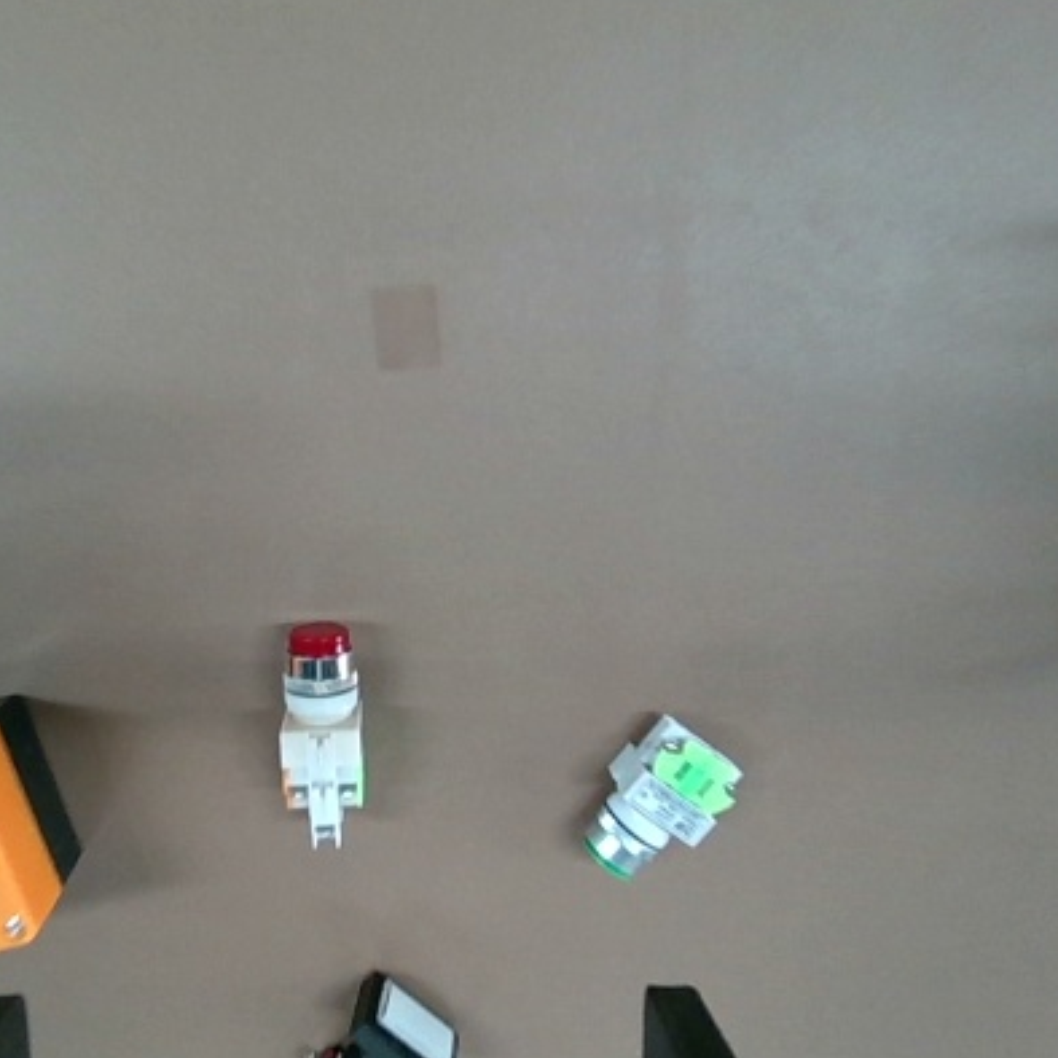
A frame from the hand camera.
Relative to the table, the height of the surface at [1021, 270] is 0 cm.
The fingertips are 25 cm off the table.
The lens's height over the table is 40 cm.
